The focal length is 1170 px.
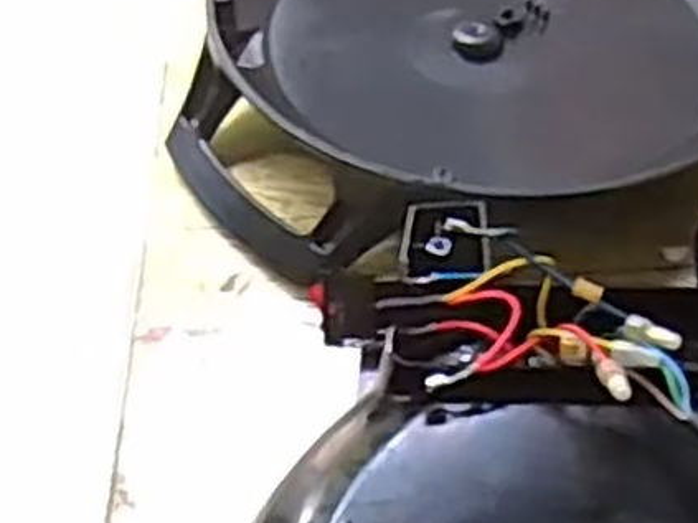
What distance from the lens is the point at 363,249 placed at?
57.8cm

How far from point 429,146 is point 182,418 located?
204 mm

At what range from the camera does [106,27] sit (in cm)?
150.7

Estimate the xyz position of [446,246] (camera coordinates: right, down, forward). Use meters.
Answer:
(0.041, -0.007, 0.496)

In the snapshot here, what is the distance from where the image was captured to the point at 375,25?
0.670 meters

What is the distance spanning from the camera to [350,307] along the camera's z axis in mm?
470

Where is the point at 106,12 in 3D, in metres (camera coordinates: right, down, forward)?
(-0.322, -0.331, 1.539)

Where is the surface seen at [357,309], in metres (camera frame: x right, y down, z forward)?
(0.003, 0.019, 0.469)

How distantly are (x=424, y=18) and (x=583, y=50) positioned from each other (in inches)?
3.72

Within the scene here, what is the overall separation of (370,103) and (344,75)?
2.2cm

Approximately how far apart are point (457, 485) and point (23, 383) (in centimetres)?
75.9

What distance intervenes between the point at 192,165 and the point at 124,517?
19.6 centimetres

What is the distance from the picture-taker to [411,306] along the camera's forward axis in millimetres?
469

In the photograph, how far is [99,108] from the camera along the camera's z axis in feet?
4.540

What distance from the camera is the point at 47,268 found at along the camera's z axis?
122.2cm

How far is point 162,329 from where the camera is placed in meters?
0.588

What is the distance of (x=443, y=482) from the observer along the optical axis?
43.6 centimetres
